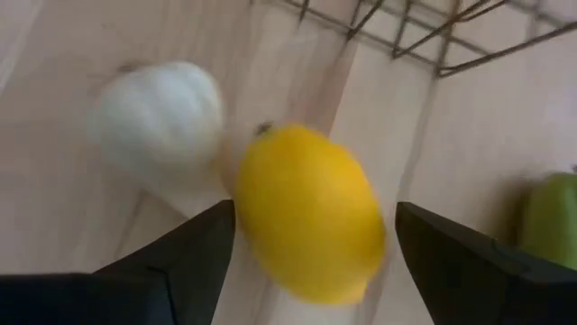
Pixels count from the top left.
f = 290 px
The yellow lemon @ (x=308, y=227) — depth?
[a] 9.3 cm
[b] 20.4 cm
[a]
How far do you reckon the point at (x=124, y=39) is from the yellow lemon @ (x=308, y=227)?
[a] 19.5 cm
[b] 11.3 cm
[b]
Could you figure out which of the point at (x=207, y=218) and the point at (x=171, y=306) is farther away?
[a] the point at (x=171, y=306)
[b] the point at (x=207, y=218)
[b]
